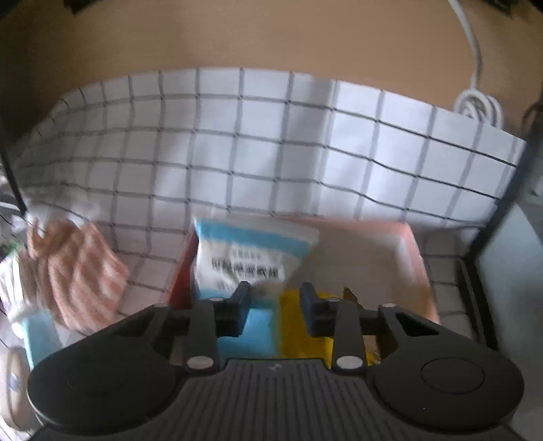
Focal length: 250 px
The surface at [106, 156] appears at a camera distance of 251 mm.
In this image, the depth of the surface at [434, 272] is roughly 244 mm.
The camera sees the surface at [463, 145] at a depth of 161 mm.
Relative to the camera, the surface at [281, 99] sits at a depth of 211 mm.
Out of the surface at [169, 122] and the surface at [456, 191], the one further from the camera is the surface at [169, 122].
